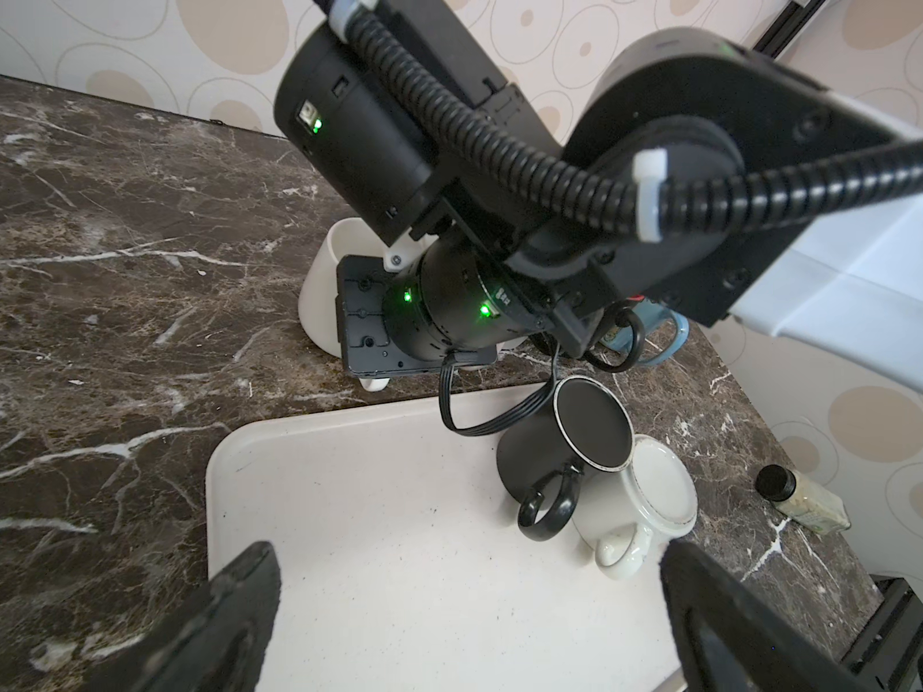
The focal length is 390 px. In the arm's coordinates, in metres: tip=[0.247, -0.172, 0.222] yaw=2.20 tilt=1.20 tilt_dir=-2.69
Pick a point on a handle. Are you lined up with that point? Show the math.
Handle: pixel (541, 529)
Where the gripper would land if lowered vertically: (328, 649)
Gap right in the image ≈ 0.127 m
Gap up in the image ≈ 0.064 m
Image right, in the arm's axes = (cos(yaw), sin(yaw)) = (cos(2.20), sin(2.20)) = (-0.589, 0.808)
Image up, in the arm's axes = (-sin(yaw), cos(yaw)) = (-0.808, -0.589)
Move = gap right × image right + gap up × image up = 0.127 × (-0.589, 0.808) + 0.064 × (-0.808, -0.589) = (-0.127, 0.065) m
New position = tip + move = (0.247, -0.172) + (-0.127, 0.065) = (0.120, -0.107) m
Distance to move = √((-0.127)² + 0.065²) = 0.143 m
Lined up (within 0.02 m)? 0.143 ≥ 0.02, so no
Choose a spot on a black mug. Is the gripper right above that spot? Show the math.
Black mug: pixel (571, 443)
Where the gripper would land if lowered vertically: (328, 649)
Gap right in the image ≈ 0.136 m
Gap up in the image ≈ 0.112 m
Image right, in the arm's axes = (cos(yaw), sin(yaw)) = (cos(2.20), sin(2.20)) = (-0.589, 0.808)
Image up, in the arm's axes = (-sin(yaw), cos(yaw)) = (-0.808, -0.589)
Move = gap right × image right + gap up × image up = 0.136 × (-0.589, 0.808) + 0.112 × (-0.808, -0.589) = (-0.171, 0.044) m
New position = tip + move = (0.247, -0.172) + (-0.171, 0.044) = (0.076, -0.128) m
Distance to move = √((-0.171)² + 0.044²) = 0.177 m
Lined up (within 0.02 m)? 0.177 ≥ 0.02, so no
